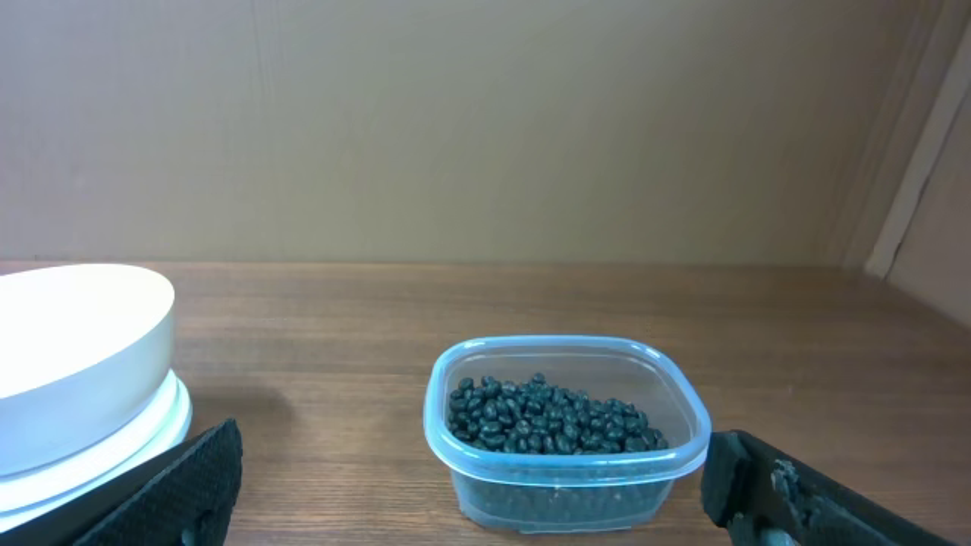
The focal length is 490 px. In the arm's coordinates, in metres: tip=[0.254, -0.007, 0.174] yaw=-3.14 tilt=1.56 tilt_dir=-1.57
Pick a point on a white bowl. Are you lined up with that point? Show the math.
White bowl: at (85, 313)
Spot straight below the gripper: below the picture
Error right in the picture ≈ -0.294 m
Error up in the picture ≈ 0.242 m
Picture right, in the arm's axes = (cos(yaw), sin(yaw)) = (cos(-3.14), sin(-3.14)) = (-1.000, -0.002)
Picture up, in the arm's axes = (-sin(yaw), cos(yaw)) = (0.002, -1.000)
Move = error right · picture right + error up · picture up = -0.294 · (-1.000, -0.002) + 0.242 · (0.002, -1.000) = (0.294, -0.241) m
Goal = tip + move = (0.254, -0.007) + (0.294, -0.241) = (0.548, -0.248) m
Distance to move = √(0.294² + (-0.241)²) = 0.380 m
Lined up (within 0.02 m)? 0.380 ≥ 0.02, so no
